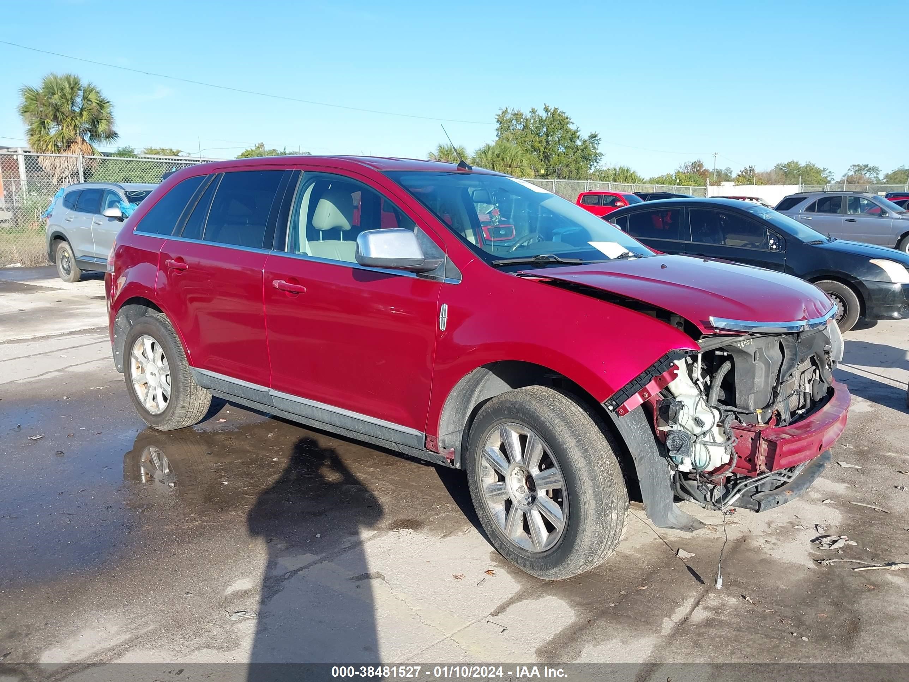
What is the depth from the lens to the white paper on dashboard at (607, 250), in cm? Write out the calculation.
Opposite edges: (588, 243), (629, 253)
Real size parallel to the image plane ≈ 24.9 cm
Apparent size = √((629 - 588)² + (253 - 243)²) = 42 px
Focal length ≈ 760 px
Depth = focal length · real size / apparent size = 760 · 24.9 / 42 = 450.6 cm
